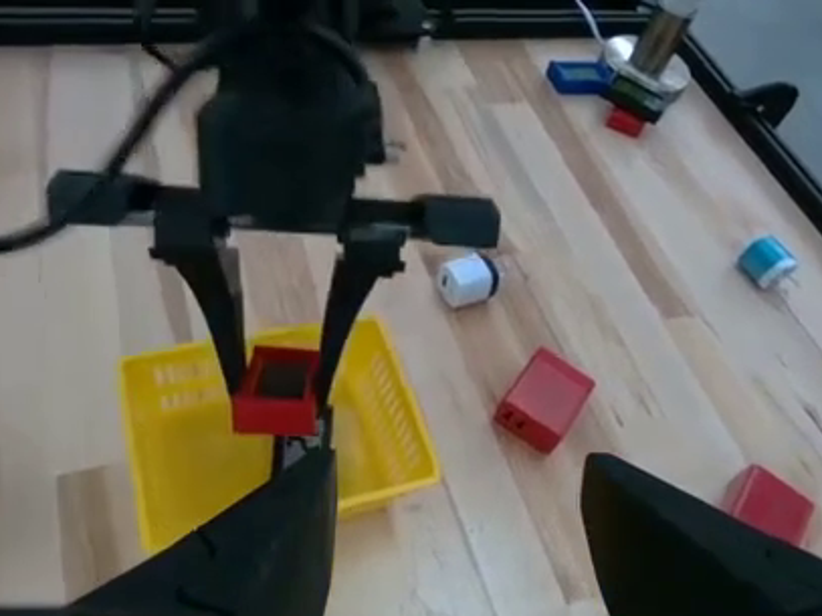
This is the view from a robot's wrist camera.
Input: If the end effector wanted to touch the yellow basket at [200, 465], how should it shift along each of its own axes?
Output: Left: 13.0 centimeters, then down: 13.3 centimeters, then forward: 24.4 centimeters
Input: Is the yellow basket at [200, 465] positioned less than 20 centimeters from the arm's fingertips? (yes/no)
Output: No
